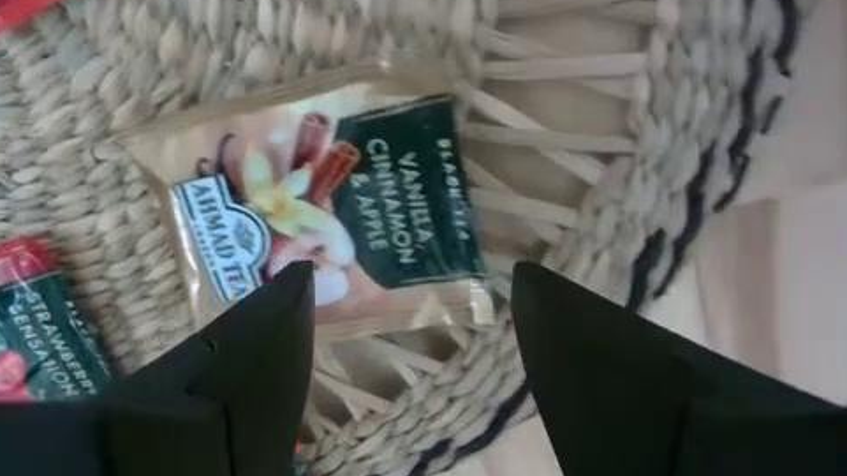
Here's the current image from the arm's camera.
In the end effector's own frame, reaching the vanilla sachet at (x=323, y=214) takes a move of 1.9cm left, 0.1cm up and 2.8cm forward.
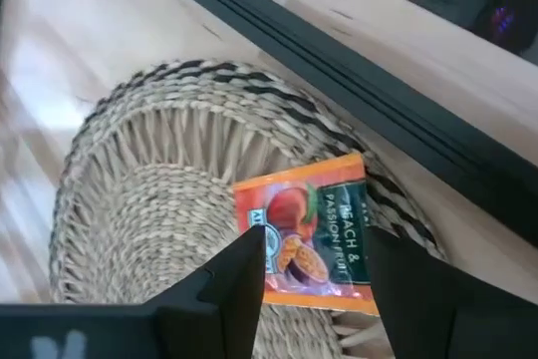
In the end effector's own frame, reaching the dark frame rail at (x=413, y=119) takes a move of 3.6cm right, 3.6cm up and 2.1cm forward.
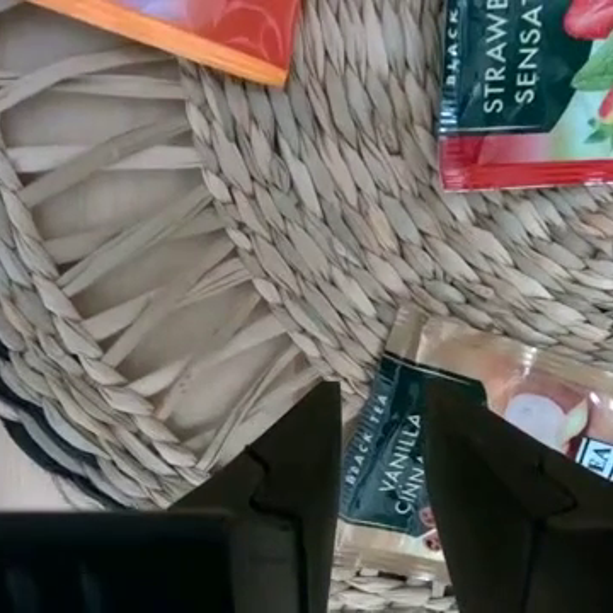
In the end effector's own frame, reaching the pale vanilla sachet at (x=389, y=467) takes a move of 0.3cm right, 2.3cm down and 1.3cm forward.
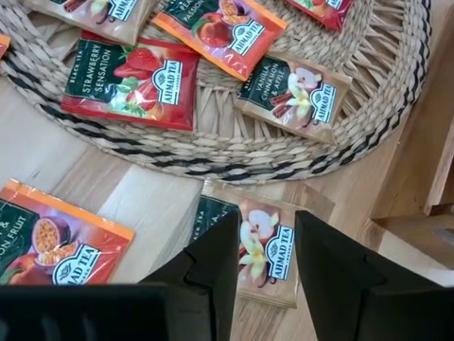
In the end effector's own frame, reaching the orange peach sachet at (x=31, y=248) takes a move of 12.1cm left, 3.7cm down and 4.1cm forward.
